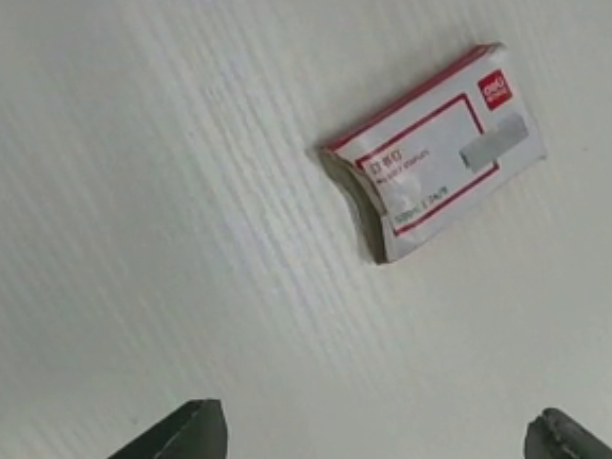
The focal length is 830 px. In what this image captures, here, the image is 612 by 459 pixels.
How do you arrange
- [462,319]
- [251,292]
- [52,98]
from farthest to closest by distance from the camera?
[462,319], [251,292], [52,98]

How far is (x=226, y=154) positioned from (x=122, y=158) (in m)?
0.029

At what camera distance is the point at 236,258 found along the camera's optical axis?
0.783 ft

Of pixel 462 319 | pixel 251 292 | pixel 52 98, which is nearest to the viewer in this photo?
pixel 52 98

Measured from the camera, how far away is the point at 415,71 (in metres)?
0.258

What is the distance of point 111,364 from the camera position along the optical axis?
0.226 meters

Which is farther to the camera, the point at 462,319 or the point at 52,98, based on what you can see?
the point at 462,319

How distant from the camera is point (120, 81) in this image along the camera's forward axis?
222mm

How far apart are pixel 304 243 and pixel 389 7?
0.074 m

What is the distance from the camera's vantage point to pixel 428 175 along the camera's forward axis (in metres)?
0.251

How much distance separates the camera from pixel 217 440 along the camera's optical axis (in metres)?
0.147

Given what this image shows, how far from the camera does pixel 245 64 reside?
23.6 cm

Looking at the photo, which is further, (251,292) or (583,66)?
(583,66)

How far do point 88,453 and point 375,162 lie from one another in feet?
0.376

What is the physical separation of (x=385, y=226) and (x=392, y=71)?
0.047 metres

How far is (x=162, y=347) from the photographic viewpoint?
23.1cm

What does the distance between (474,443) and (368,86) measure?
12.6 centimetres

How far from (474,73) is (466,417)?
0.114 metres

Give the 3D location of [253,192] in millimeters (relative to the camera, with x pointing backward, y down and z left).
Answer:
(-239, -10, 14)

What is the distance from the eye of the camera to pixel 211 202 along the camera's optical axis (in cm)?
23.5

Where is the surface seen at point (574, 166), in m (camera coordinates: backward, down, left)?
(-0.288, -0.022, -0.094)

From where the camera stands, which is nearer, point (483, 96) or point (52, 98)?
point (52, 98)

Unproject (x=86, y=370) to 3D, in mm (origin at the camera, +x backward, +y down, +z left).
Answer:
(-223, 38, 58)
